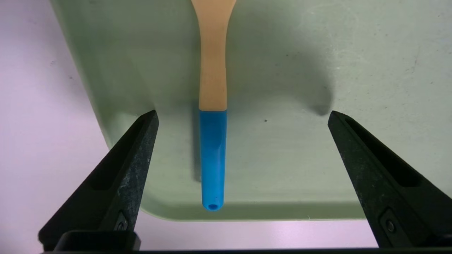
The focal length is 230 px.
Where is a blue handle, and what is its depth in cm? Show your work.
Location: (213, 140)
Edge pixels: (200, 160), (225, 160)
Size in pixels = 225 - 200 = 25 px
Physical size ≈ 1.4 cm
Distance = focal length * physical size / size in pixels = 230 * 1.4 / 25 = 12.9 cm
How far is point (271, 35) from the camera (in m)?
0.103
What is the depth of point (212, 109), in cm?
11.2
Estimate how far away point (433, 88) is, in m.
0.121
